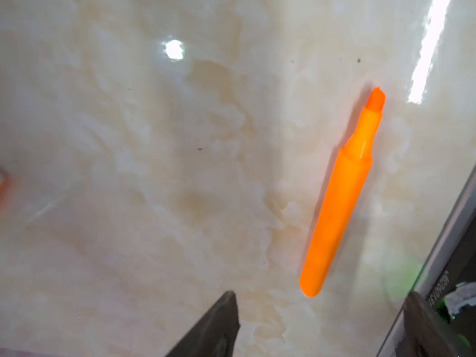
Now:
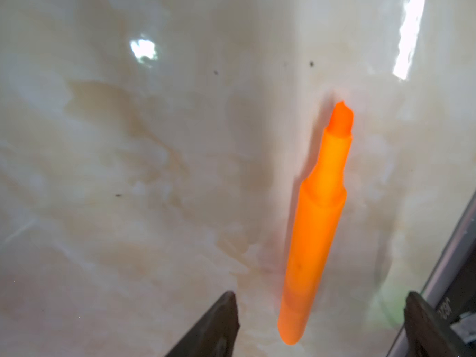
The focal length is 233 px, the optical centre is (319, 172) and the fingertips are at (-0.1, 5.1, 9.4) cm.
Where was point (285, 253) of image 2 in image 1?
[316, 212]
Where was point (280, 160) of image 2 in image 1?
[325, 131]
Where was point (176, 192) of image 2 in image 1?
[243, 150]
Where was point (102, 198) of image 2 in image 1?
[187, 150]
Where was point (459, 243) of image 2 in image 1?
[458, 217]
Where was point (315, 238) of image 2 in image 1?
[346, 191]
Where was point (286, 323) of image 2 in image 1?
[308, 274]
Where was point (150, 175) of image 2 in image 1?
[227, 135]
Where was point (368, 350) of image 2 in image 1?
[372, 326]
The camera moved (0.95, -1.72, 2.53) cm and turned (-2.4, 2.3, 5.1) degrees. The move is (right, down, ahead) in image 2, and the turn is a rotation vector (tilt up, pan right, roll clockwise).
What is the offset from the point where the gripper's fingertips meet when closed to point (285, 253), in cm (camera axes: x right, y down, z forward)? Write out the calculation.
Match in image 1: (316, 212)
Lens distortion: small
Corrected for the turn = (316, 212) rotated by (2.4, -2.3, -5.1) degrees = (310, 203)
Shift in y = 203 − 253 = -50 px
Pixels from centre = 203 − 172 = 31 px
Depth = (focal length × move down − pixels from centre × move ahead) / shift = (233 × (-1.72) − 31 × 2.53) / (-50) = (-400.76 − 78.43) / (-50) = -479.19 / (-50) = 9.6 cm
Right of the camera ≈ -1.4 cm
Down from the camera ≈ 3.1 cm
Offset = (right, down, depth) − fingertips = (-1.4, 3.1, 9.6) − (-0.1, 5.1, 9.4) = (-1.3, -2.0, 0.2) cm
Is that point where the fingertips would close? maybe
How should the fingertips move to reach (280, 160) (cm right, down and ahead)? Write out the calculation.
Match in image 1: (325, 131)
Lens distortion: small
Corrected for the turn = (325, 131) rotated by (2.4, -2.3, -5.1) degrees = (312, 121)
Shift in y = 121 − 160 = -39 px
Pixels from centre = 121 − 172 = -51 px
Depth = (focal length × move down − pixels from centre × move ahead) / shift = (233 × (-1.72) − (-51) × 2.53) / (-39) = (-400.76 − (-129.03)) / (-39) = -271.73 / (-39) = 7.0 cm
Right of the camera = (x − centre x) × depth / focal length = (280 − 319) × 7.0 / 233 = -1.2 cm
Down from the camera = (y − centre y) × depth / focal length = (160 − 172) × 7.0 / 233 = -0.4 cm
Offset = (right, down, depth) − fingertips = (-1.2, -0.4, 7.0) − (-0.1, 5.1, 9.4) = (-1.1, -5.5, -2.4) cm
Is that point where the fingertips would close? no
